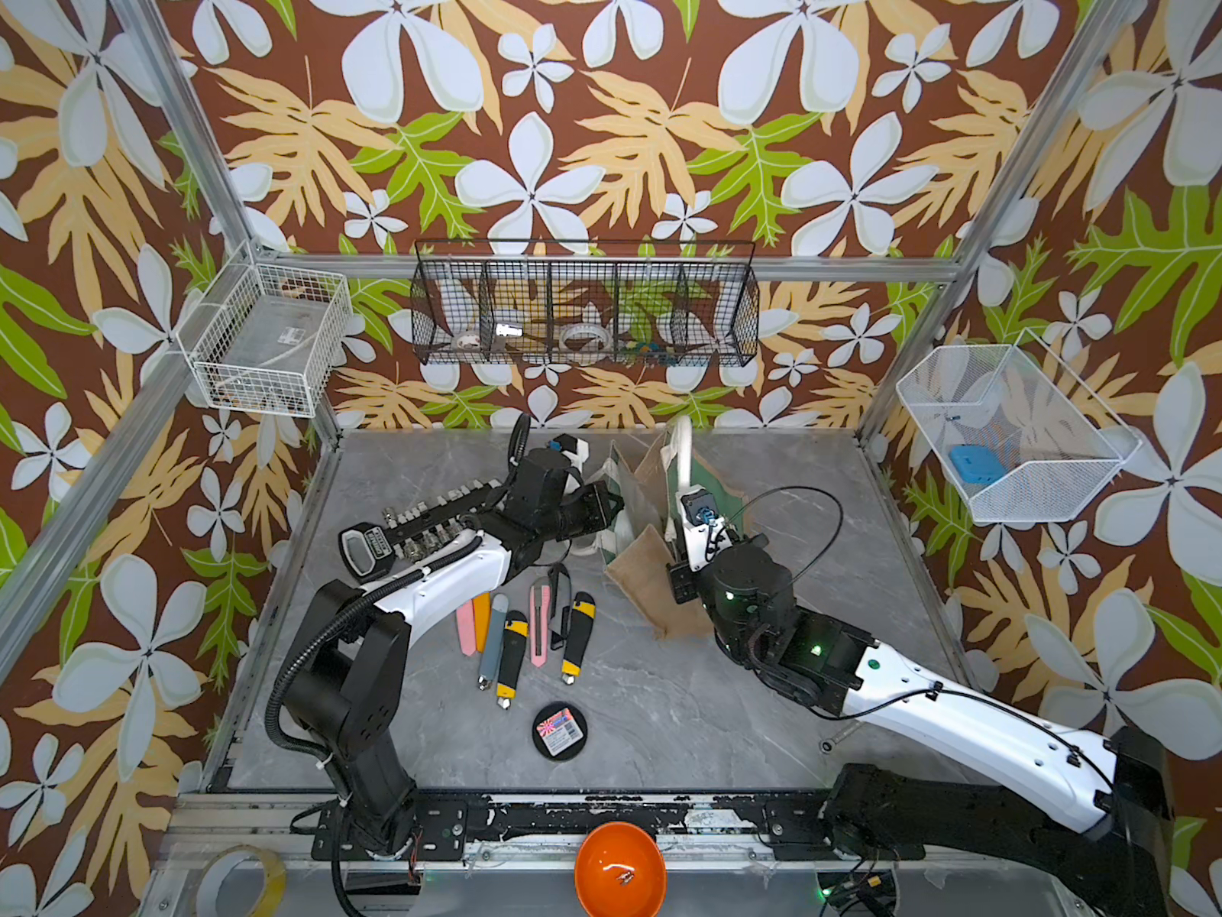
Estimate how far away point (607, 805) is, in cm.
78.6
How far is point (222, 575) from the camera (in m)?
0.886
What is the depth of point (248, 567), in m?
0.960
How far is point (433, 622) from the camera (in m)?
0.544
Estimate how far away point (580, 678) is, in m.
0.890
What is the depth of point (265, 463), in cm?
101.3
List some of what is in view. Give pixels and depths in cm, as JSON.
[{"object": "small black yellow utility knife", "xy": [583, 608], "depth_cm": 94.7}, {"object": "round black tin", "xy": [559, 731], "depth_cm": 82.1}, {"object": "slim pink utility knife", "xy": [538, 594], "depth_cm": 96.6}]
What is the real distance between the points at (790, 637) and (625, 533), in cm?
33.5
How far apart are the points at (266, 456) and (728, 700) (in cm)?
89.8
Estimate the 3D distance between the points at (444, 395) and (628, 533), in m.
0.555
